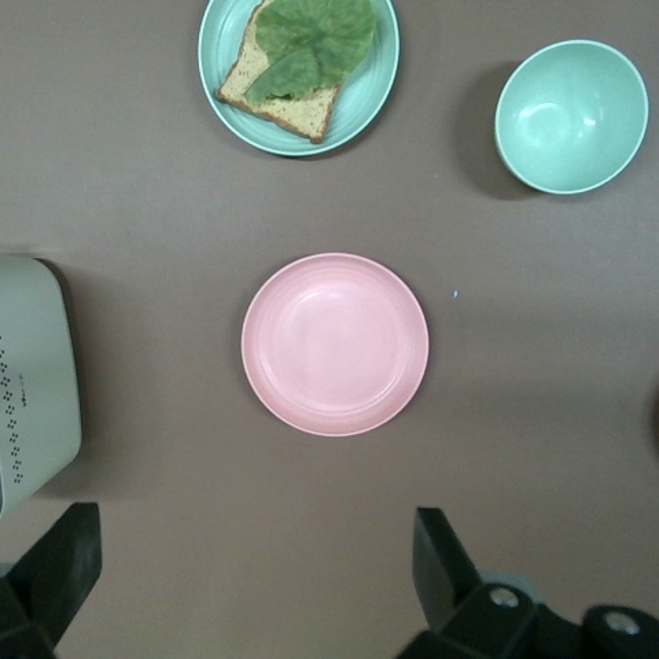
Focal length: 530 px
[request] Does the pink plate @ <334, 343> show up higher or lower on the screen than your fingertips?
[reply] higher
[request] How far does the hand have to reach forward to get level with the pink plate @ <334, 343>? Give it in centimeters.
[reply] 43.0 centimeters
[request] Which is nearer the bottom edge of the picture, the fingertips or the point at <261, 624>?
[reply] the point at <261, 624>
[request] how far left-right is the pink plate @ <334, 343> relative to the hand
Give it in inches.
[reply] 2.3 inches to the right
